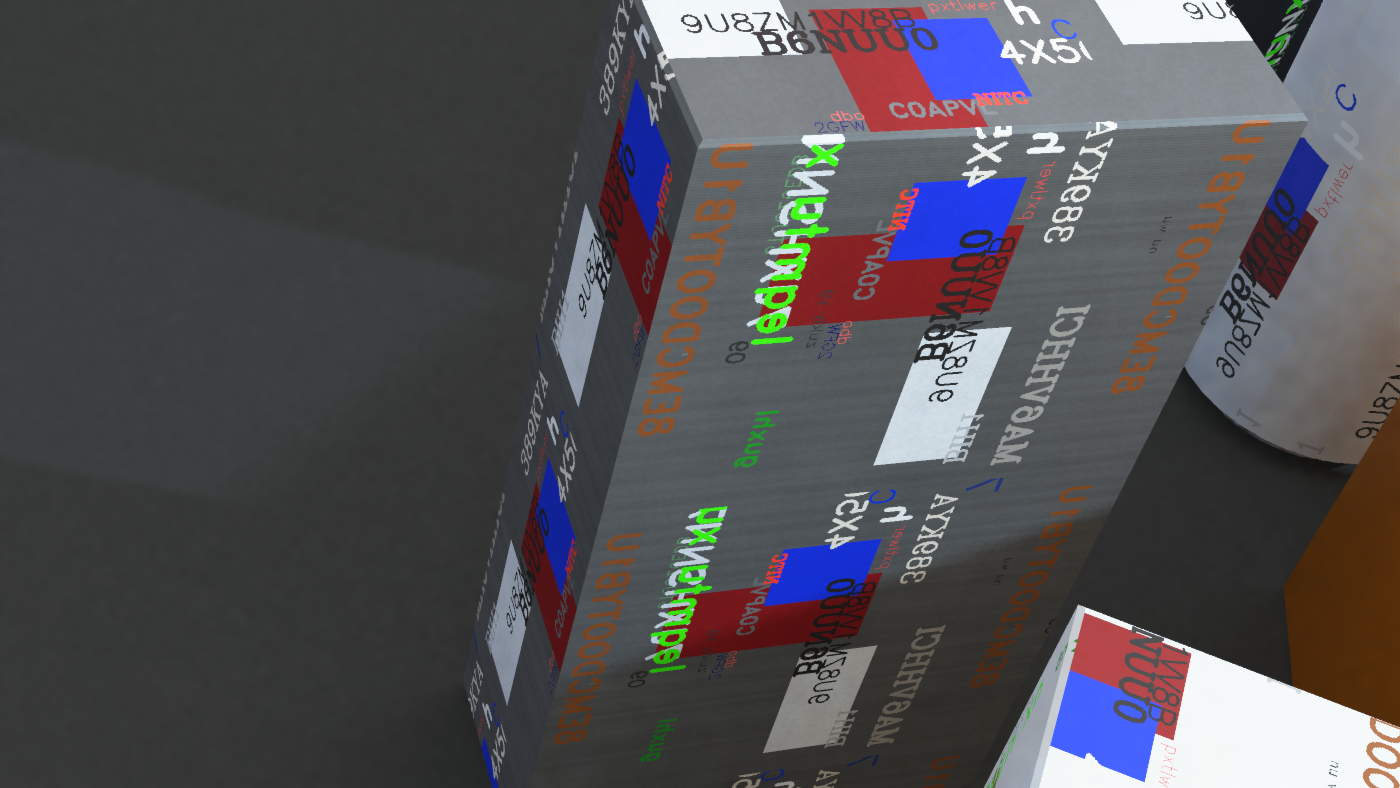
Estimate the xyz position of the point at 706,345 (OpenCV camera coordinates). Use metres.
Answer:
(0.001, -0.007, 0.322)

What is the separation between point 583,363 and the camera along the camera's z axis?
0.347 meters

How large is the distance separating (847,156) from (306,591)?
0.187 m

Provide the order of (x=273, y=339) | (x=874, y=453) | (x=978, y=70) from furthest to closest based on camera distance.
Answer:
(x=273, y=339) → (x=874, y=453) → (x=978, y=70)

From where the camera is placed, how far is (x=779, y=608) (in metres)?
0.377

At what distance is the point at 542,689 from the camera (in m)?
0.383

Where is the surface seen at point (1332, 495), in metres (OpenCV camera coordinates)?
(0.145, 0.023, 0.522)

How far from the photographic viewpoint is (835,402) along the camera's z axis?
340 millimetres

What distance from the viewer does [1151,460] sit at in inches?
20.41

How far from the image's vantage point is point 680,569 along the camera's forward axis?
361 millimetres

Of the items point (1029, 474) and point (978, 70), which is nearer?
point (978, 70)

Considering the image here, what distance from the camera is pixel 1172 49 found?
0.328m

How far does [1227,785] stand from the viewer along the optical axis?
24.0 cm

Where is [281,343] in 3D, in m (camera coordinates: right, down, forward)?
(-0.090, -0.011, 0.489)

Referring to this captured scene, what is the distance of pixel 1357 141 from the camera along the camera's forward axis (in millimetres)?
469

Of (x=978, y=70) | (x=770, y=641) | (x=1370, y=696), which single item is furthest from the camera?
(x=1370, y=696)

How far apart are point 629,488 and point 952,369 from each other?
0.170ft

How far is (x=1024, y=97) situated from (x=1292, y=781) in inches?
4.31

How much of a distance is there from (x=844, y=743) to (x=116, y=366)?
17.4cm

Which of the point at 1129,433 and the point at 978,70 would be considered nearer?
the point at 978,70

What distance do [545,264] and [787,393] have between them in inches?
7.71

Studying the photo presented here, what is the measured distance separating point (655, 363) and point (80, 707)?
6.14 inches
